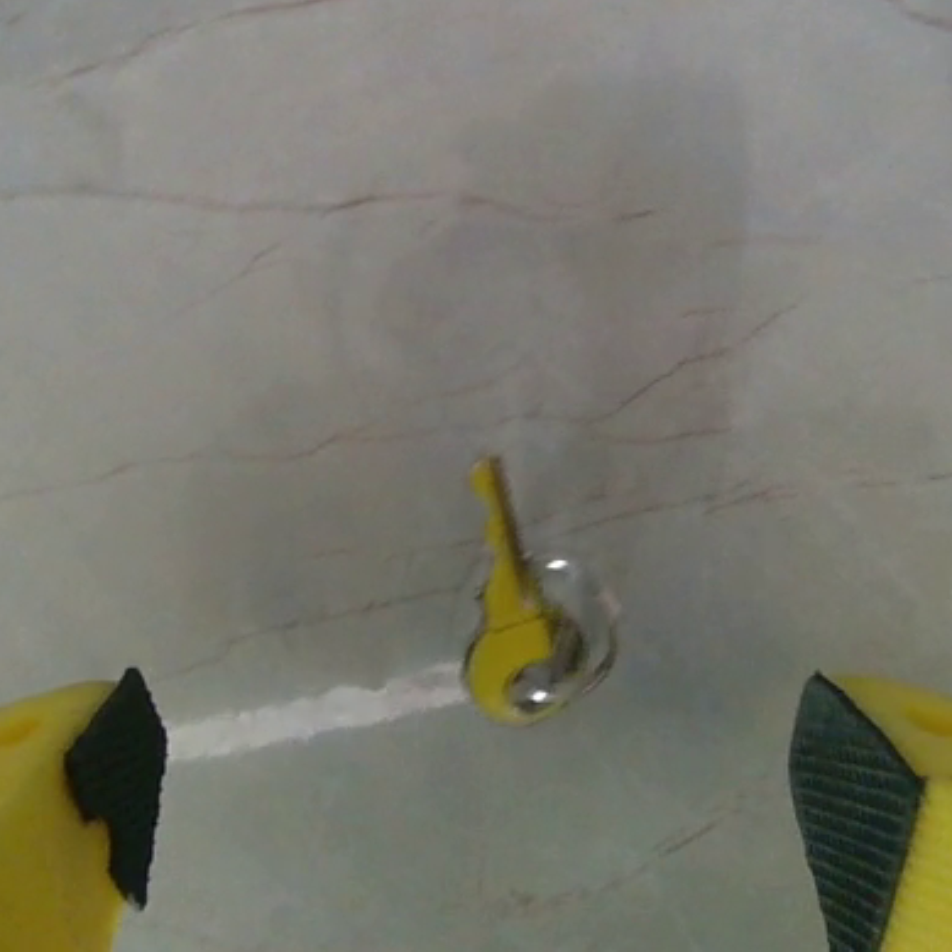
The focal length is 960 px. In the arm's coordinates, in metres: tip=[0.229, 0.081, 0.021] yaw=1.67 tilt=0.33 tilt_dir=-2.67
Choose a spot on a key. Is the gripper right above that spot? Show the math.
Key: at (515, 622)
Spot straight below the gripper: (483, 666)
Offset right in the image ≈ 0.004 m
Offset up in the image ≈ 0.006 m
Image right, in the arm's axes = (cos(yaw), sin(yaw)) = (cos(1.67), sin(1.67)) = (-0.099, 0.995)
Image up, in the arm's axes = (-sin(yaw), cos(yaw)) = (-0.995, -0.099)
Move = offset right × image right + offset up × image up = 0.004 × (-0.099, 0.995) + 0.006 × (-0.995, -0.099) = (-0.006, 0.003) m
Target = tip + move = (0.229, 0.081) + (-0.006, 0.003) = (0.223, 0.084) m
Length of the move = √((-0.006)² + 0.003²) = 0.007 m
Lined up (within 0.02 m)? 0.007 < 0.02, so yes
